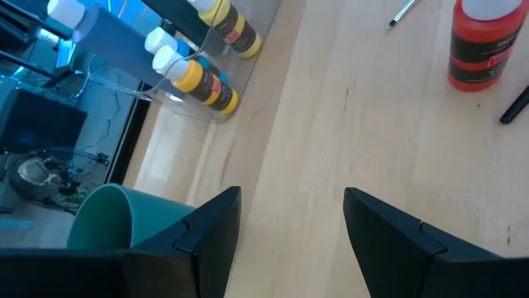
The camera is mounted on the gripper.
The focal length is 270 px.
Find the gripper displacement, left-right and up-down in the camera view, that aligns it with the teal cup. (Unit: cm)
Left 9.8cm, then down 5.2cm.

Determine the lateral and vertical displacement of the end effector required to align it with the bottle near (488, 23) in the gripper's own frame. (Unit: cm)
Right 10.8cm, then up 7.1cm.

What's the along-axis gap between the gripper tips and the bottle near (488, 23), in cm?
6.1cm.

By how much should the gripper move forward to bring its tips level with the teal cup, in cm?
6.0cm.

